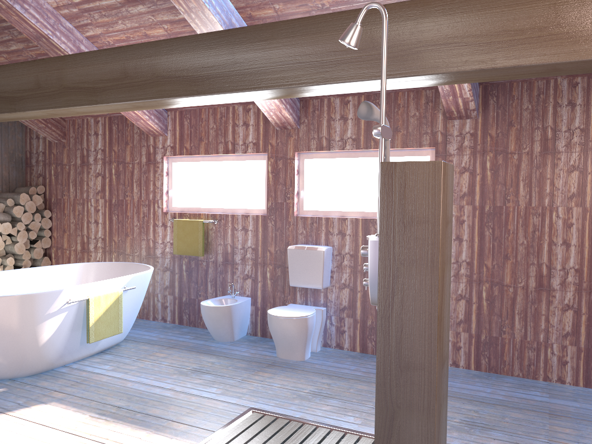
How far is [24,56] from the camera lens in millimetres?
4874

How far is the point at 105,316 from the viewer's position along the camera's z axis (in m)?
4.02

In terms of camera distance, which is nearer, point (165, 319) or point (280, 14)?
point (280, 14)

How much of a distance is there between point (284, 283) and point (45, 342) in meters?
2.02

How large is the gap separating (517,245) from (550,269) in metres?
0.28

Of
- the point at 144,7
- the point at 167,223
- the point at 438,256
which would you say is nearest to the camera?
the point at 438,256

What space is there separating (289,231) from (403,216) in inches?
105

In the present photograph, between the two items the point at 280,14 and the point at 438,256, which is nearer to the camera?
the point at 438,256

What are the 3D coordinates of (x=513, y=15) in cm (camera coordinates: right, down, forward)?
(106, -101, 251)

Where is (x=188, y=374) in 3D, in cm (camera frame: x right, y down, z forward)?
(-81, 114, 383)

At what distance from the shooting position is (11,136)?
619cm

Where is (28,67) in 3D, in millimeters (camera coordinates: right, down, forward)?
(-2121, -1219, 4058)

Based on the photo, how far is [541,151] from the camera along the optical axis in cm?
375

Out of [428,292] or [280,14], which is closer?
[428,292]

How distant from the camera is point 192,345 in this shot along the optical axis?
4.58 meters

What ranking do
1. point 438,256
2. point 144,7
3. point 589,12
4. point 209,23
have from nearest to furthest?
1. point 438,256
2. point 589,12
3. point 209,23
4. point 144,7

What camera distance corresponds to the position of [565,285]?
3706 mm

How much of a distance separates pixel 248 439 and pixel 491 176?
257 centimetres

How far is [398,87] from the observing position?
2975mm

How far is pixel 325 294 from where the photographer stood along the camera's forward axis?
15.0 ft

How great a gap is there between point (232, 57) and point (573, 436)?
9.86 feet

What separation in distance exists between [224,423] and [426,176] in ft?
6.26

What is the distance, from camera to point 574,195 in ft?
12.0
